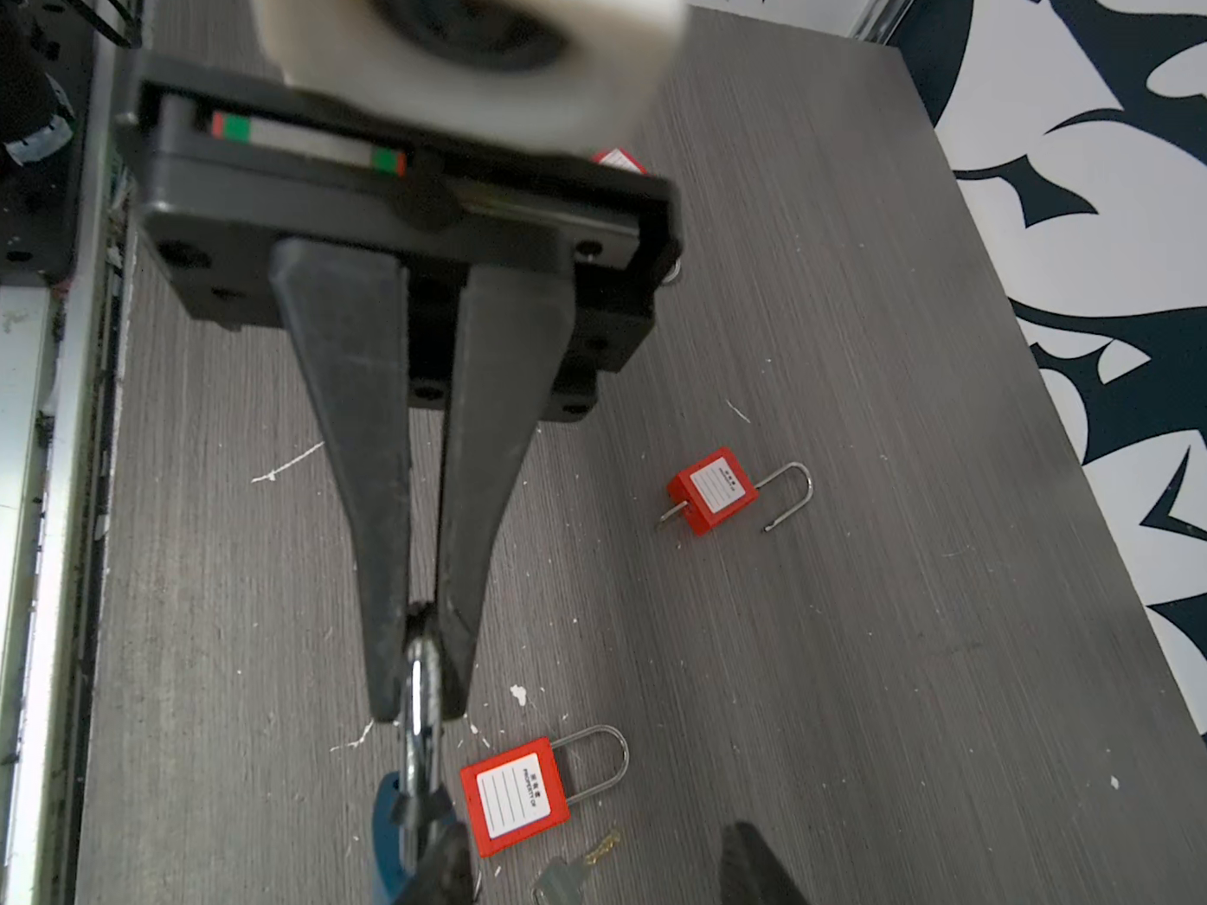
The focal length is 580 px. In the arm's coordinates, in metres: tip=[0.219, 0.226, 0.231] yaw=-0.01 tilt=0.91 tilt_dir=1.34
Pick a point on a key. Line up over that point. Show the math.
Key: at (556, 893)
Where the gripper would land: (471, 811)
Gap right in the image ≈ 0.044 m
Gap up in the image ≈ -0.036 m
Image right, in the arm's axes = (cos(yaw), sin(yaw)) = (cos(-0.01), sin(-0.01)) = (1.000, -0.010)
Image up, in the arm's axes = (-sin(yaw), cos(yaw)) = (0.010, 1.000)
Move = gap right × image right + gap up × image up = 0.044 × (1.000, -0.010) + (-0.036) × (0.010, 1.000) = (0.044, -0.036) m
Goal = tip + move = (0.219, 0.226) + (0.044, -0.036) = (0.263, 0.190) m
Length of the move = √(0.044² + (-0.036)²) = 0.057 m
Already lined up (within 0.02 m)? 0.057 ≥ 0.02, so no
